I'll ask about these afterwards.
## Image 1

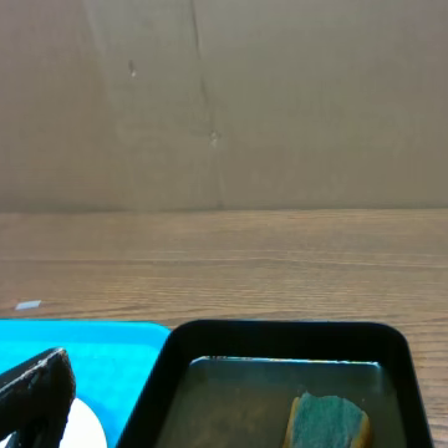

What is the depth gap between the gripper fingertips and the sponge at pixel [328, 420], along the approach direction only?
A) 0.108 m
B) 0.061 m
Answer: A
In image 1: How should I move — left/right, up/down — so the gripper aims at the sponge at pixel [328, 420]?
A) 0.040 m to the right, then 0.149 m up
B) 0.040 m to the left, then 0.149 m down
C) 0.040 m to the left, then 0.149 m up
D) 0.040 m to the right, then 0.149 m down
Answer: D
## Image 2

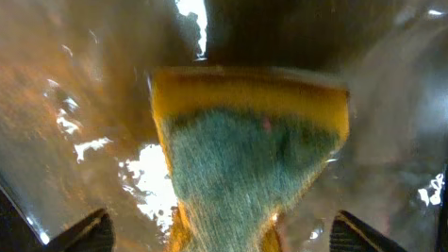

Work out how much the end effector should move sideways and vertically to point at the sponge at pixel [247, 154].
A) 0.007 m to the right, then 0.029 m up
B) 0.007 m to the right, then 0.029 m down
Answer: A
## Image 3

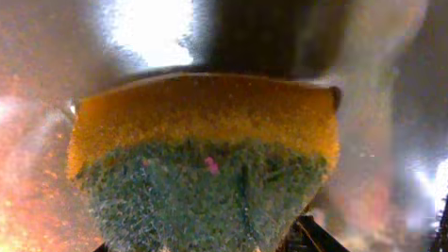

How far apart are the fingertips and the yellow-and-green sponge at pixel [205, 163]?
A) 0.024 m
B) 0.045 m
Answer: B
